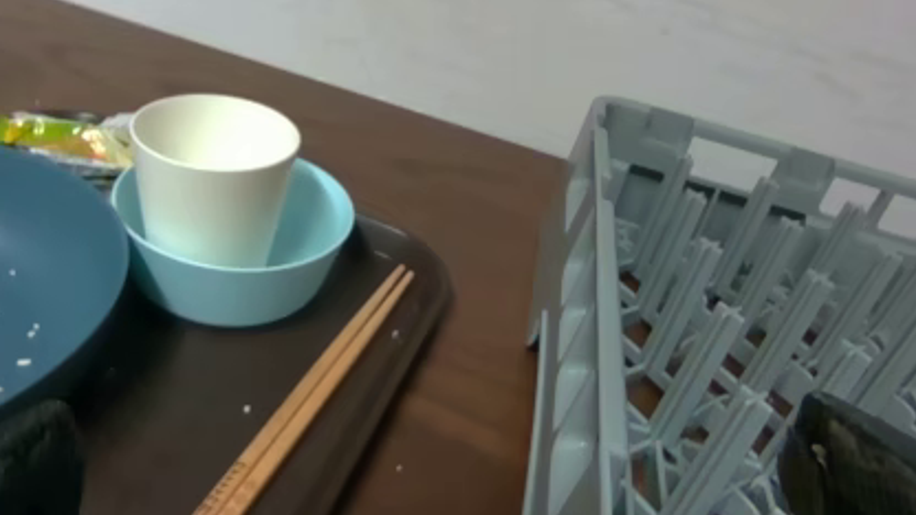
> Suppose the photo fades out column by column, beginning on the right. Is the white cup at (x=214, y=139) gone before the middle of the picture?
1) yes 2) no
2
> To get the white cup out of the picture by the shortest sideways route, do I slide it left or right?
1) left 2) right
1
